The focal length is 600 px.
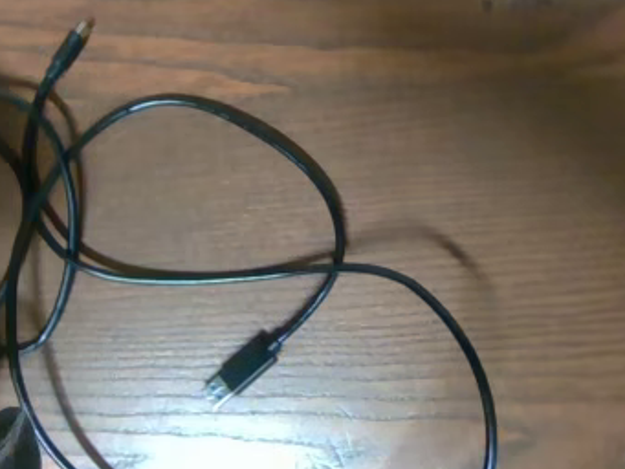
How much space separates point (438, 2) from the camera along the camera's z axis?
0.988ft

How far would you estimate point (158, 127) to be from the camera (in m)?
0.302

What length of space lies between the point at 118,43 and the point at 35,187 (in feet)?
0.275

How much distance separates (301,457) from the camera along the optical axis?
0.294m

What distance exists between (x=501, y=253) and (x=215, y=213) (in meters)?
0.144

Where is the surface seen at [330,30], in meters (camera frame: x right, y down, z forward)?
(0.009, -0.102, 0.302)

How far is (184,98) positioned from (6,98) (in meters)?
0.090

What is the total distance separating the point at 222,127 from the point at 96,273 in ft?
0.317

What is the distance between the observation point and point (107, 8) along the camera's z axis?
305 mm

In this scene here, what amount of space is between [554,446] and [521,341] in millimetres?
55

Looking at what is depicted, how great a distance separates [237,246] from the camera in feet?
0.981

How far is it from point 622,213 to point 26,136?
0.991 ft

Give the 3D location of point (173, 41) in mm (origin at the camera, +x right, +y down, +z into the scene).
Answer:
(-70, -97, 304)

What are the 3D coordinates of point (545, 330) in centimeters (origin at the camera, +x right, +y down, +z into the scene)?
(11.7, 4.8, 29.4)

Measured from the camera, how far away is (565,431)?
11.47 inches

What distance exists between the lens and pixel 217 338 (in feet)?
0.976

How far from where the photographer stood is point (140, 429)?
0.296 meters

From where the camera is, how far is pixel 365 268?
0.972ft
